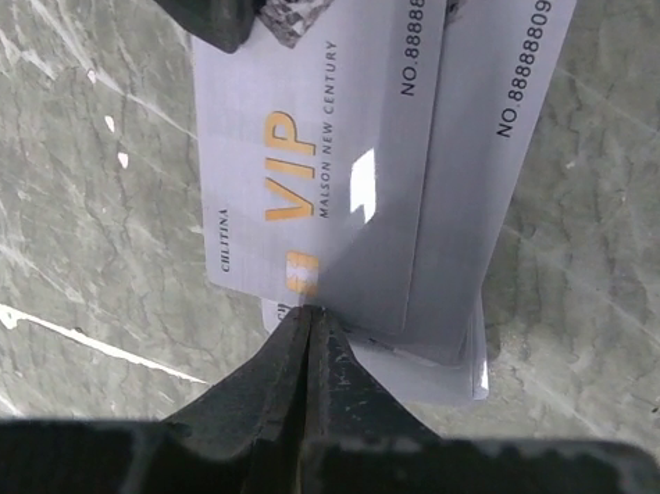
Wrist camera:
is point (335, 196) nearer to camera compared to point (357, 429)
no
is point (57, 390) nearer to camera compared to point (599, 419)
no
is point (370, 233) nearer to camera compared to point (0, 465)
no
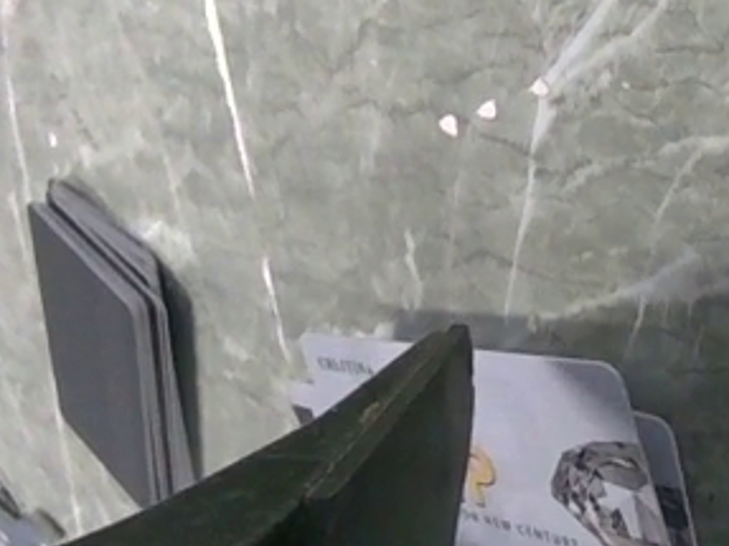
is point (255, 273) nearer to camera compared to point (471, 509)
no
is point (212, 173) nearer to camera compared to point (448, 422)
no
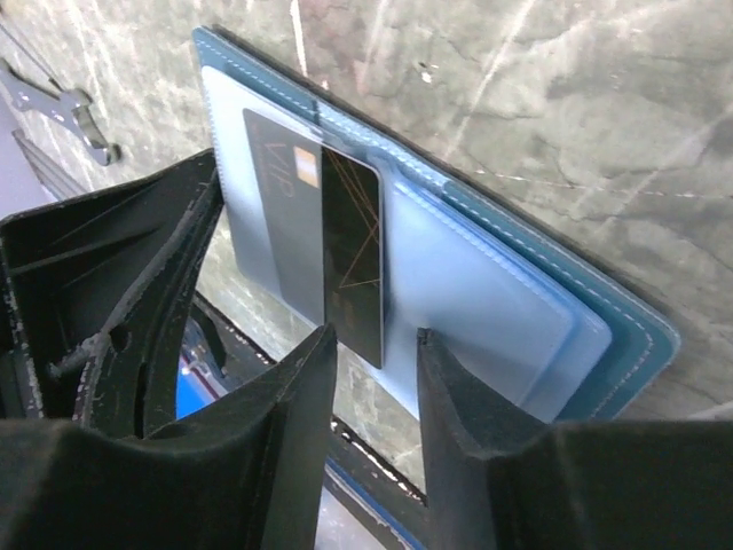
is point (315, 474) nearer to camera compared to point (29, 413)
yes
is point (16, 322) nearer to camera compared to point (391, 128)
no
